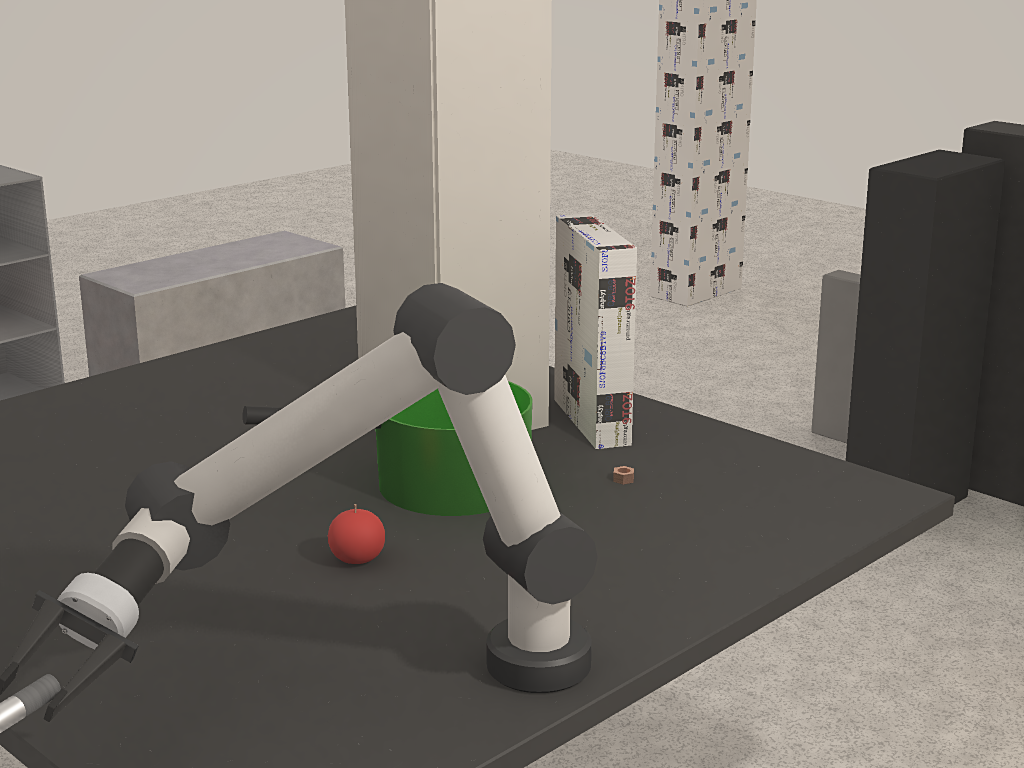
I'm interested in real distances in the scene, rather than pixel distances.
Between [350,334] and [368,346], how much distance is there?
35.8 cm

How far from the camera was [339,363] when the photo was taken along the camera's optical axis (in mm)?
2380

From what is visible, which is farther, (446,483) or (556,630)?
(446,483)

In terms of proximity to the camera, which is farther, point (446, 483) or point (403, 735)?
point (446, 483)

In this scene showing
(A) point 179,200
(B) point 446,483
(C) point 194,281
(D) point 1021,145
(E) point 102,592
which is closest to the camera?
(E) point 102,592

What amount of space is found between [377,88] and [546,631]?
858 millimetres

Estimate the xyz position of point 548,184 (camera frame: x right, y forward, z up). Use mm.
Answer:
(49, 2006, 266)

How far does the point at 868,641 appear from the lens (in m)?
3.071

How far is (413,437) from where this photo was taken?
5.960 ft

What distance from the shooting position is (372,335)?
2150 millimetres

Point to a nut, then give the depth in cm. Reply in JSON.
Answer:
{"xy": [623, 475], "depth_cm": 192.8}

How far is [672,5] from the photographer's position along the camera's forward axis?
16.370 feet

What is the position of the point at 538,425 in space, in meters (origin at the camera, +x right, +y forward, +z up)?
(0.037, 2.116, -0.058)

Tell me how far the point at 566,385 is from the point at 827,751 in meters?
0.987

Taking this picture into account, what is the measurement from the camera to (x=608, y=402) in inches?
79.69

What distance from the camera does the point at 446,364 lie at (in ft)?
4.260

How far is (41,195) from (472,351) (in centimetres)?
222.4

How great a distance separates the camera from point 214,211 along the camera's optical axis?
260.74 inches
